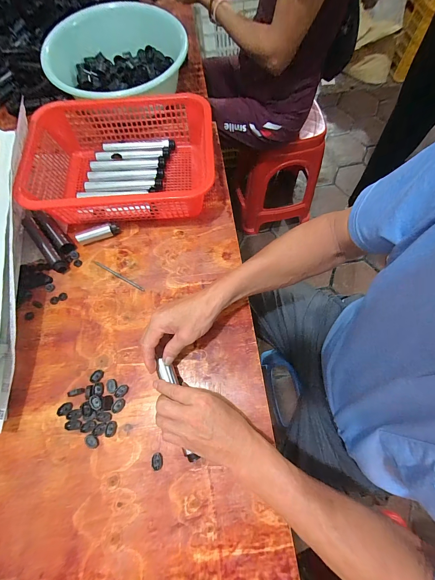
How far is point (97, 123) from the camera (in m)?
0.464
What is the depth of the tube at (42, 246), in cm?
49.9
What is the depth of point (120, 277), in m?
0.478
